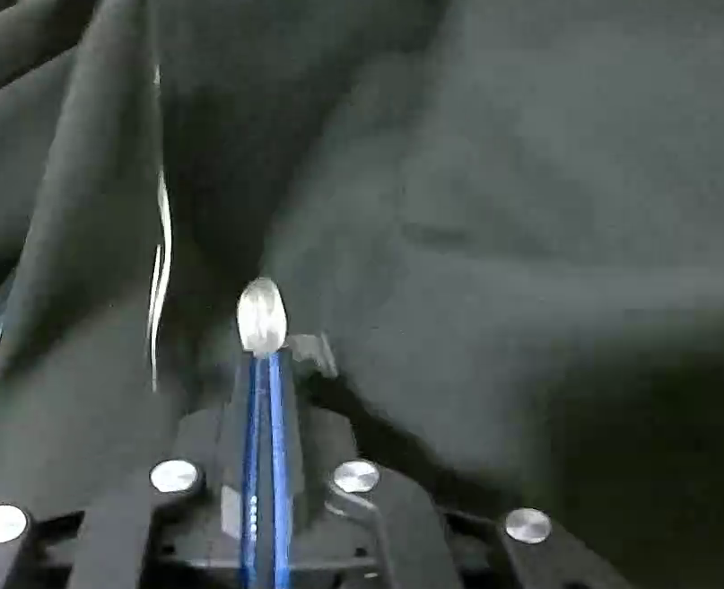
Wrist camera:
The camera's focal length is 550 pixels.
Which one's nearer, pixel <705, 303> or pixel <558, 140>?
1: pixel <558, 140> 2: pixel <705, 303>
2
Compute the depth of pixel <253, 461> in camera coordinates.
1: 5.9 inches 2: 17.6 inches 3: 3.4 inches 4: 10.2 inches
3
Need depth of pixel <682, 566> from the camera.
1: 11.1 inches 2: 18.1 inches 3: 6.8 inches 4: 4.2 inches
4
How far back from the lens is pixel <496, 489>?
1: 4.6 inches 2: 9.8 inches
1
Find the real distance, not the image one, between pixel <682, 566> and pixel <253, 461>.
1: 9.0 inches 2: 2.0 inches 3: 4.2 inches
3
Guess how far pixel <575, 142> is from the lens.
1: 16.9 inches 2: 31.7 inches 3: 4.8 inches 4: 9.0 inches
3
